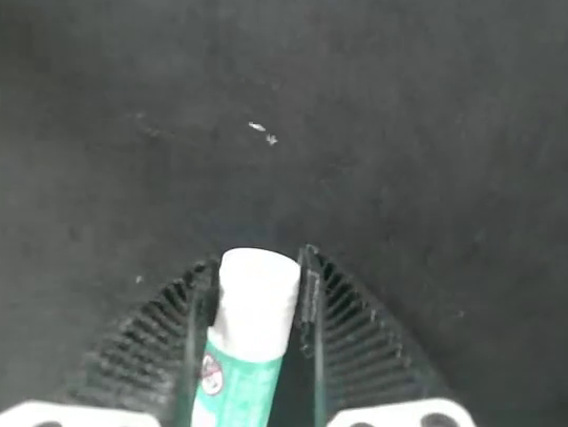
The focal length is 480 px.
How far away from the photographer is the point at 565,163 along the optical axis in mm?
123

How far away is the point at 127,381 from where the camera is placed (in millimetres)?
88

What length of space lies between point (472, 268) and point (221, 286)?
2.72 inches

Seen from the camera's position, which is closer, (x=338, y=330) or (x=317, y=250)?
(x=338, y=330)

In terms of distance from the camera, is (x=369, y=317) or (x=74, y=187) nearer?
(x=369, y=317)

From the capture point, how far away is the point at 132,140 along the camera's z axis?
0.150m

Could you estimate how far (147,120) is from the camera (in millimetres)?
148

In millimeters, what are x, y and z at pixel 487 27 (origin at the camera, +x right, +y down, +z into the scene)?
(52, -47, 121)

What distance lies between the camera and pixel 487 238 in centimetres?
13.0

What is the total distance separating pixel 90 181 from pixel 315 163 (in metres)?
0.075

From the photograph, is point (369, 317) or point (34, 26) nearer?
point (369, 317)

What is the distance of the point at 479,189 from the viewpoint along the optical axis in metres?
0.129

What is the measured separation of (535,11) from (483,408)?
0.108m

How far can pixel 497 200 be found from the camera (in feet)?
0.420

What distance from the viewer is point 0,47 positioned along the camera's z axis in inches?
6.11

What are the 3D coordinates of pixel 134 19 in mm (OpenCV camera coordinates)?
(-45, -59, 143)

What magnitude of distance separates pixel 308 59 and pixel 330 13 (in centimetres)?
1.3

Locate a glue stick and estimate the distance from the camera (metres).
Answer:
(252, 319), 0.123 metres
